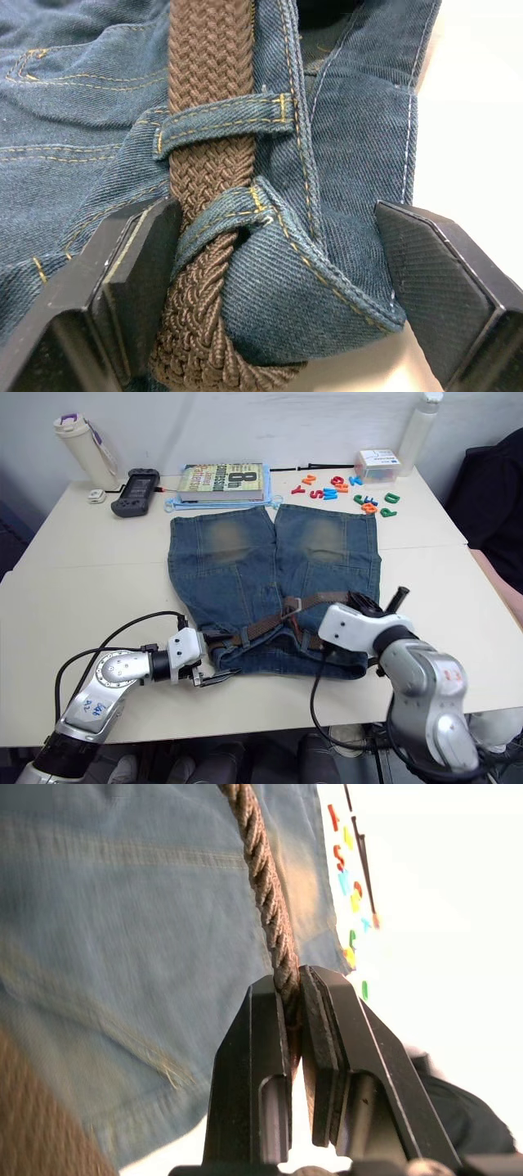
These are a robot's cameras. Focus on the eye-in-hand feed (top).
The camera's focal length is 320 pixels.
Prompt: How far is the spot at [374, 38] from where the picture was taken? Tell me briefly.
Response: The spot at [374, 38] sits 0.148 meters from the camera.

Prompt: How far does the camera sit from the belt seen at [212, 74]? Use a full sentence.
Response: From the viewpoint of this photo, the belt seen at [212, 74] is 0.109 meters away.

Prompt: what's the real distance the spot at [479, 173] to the spot at [343, 44]
Use a full sentence.
Response: In the real scene, the spot at [479, 173] and the spot at [343, 44] are separated by 0.082 meters, point to point.

Prompt: Which is nearer in depth, the spot at [197, 333] or the spot at [198, 196]? Use a full sentence.
Response: Of the spot at [197, 333] and the spot at [198, 196], the camera is closer to the spot at [197, 333].

Prompt: What's the depth to the spot at [343, 44]? Use a full sentence.
Response: The photo places the spot at [343, 44] at a depth of 0.149 meters.

Prompt: I need to know which of the spot at [300, 368] and the spot at [479, 173] is farther from the camera. Use a full sentence.
Response: In terms of distance to the camera, between the spot at [300, 368] and the spot at [479, 173] the larger belongs to the spot at [479, 173].

Prompt: Estimate the distance between the camera and the spot at [208, 114]. Use a full sentence.
Response: The spot at [208, 114] appears at a camera distance of 0.104 meters.

Prompt: Estimate the real-world distance between the spot at [198, 196] and the belt seen at [212, 74]. Use a full sentence.
Response: distance from the spot at [198, 196] to the belt seen at [212, 74] is roughly 0.042 meters

